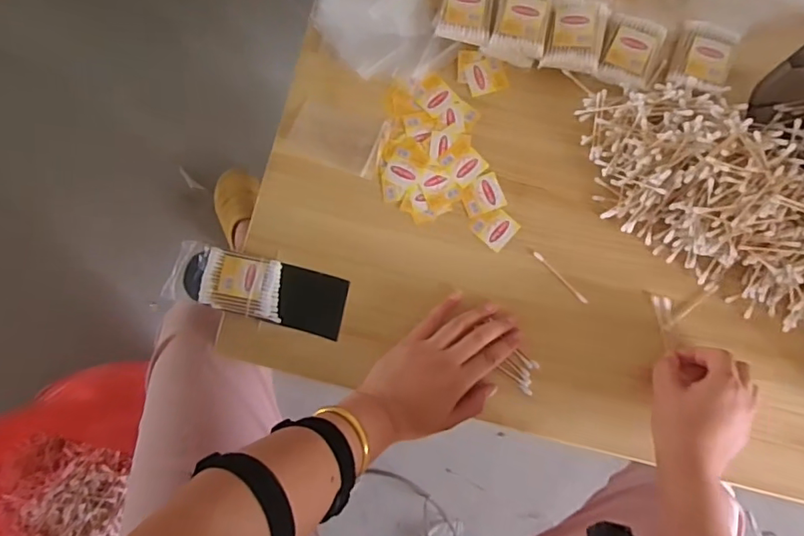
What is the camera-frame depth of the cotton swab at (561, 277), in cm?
54.1
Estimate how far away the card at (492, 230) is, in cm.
54.9
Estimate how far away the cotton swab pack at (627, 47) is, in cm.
56.2
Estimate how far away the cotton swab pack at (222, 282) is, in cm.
54.1
